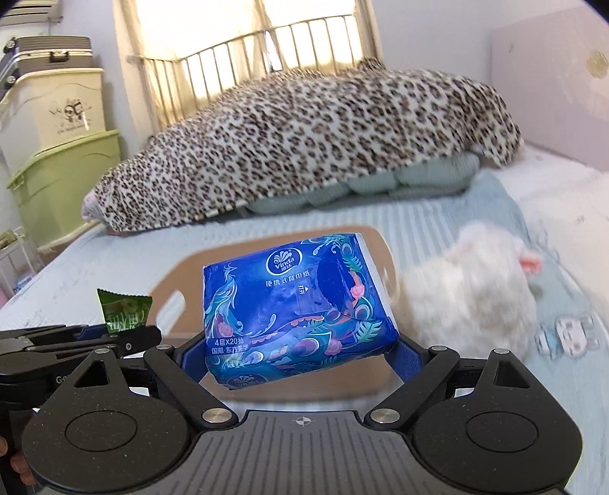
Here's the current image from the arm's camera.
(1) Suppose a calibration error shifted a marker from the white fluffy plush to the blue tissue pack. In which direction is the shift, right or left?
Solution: left
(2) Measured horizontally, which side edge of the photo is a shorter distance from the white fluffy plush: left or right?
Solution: right
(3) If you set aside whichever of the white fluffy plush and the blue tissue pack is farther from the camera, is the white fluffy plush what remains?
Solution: no
